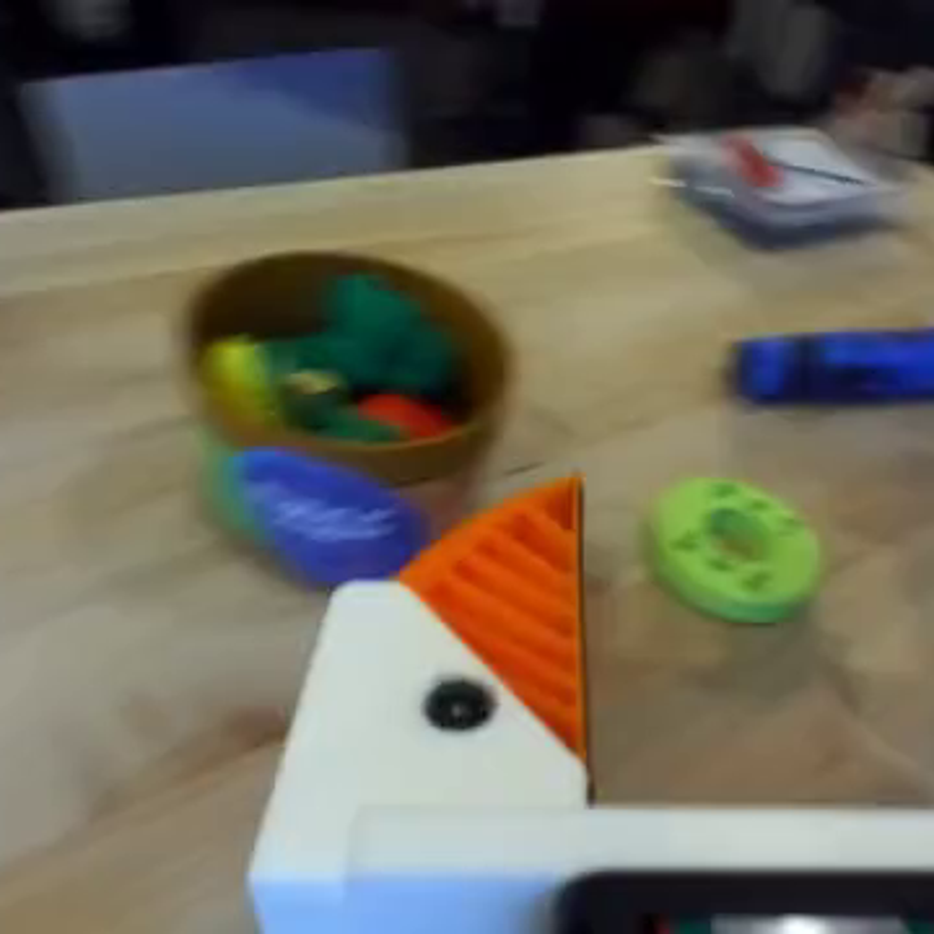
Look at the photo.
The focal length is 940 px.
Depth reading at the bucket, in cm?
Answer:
37.0 centimetres
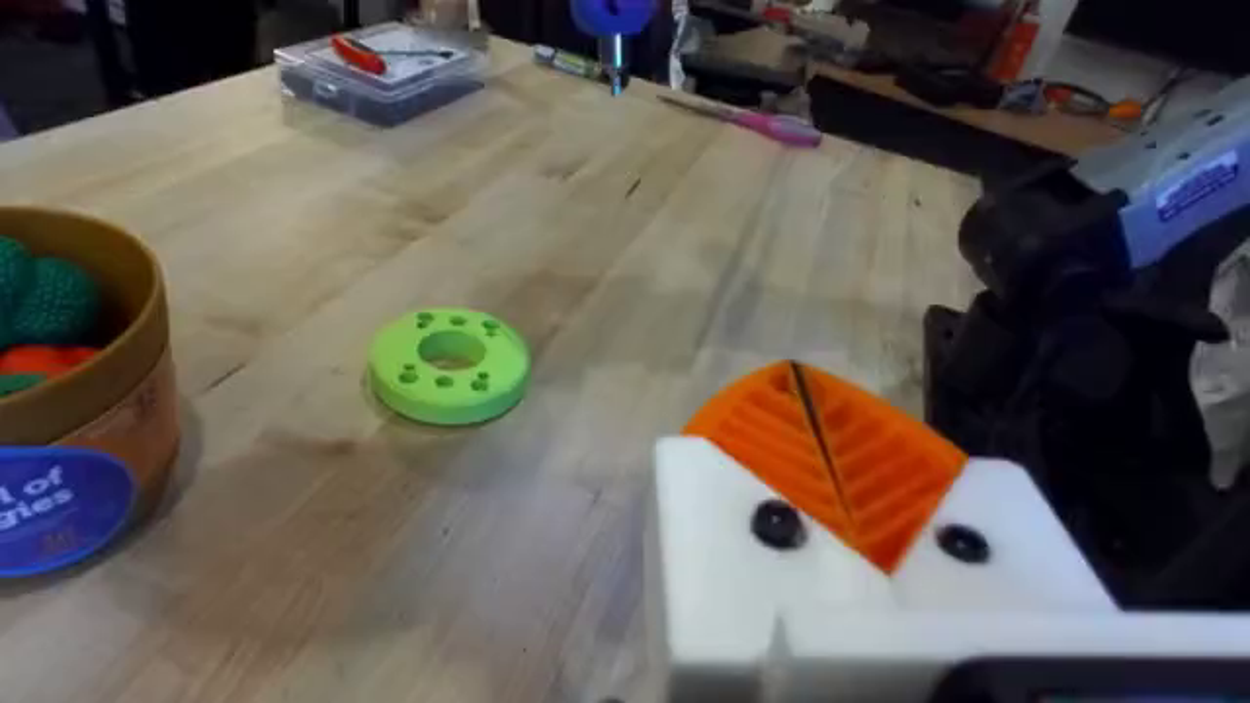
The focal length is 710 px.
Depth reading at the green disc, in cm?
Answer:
42.4 centimetres
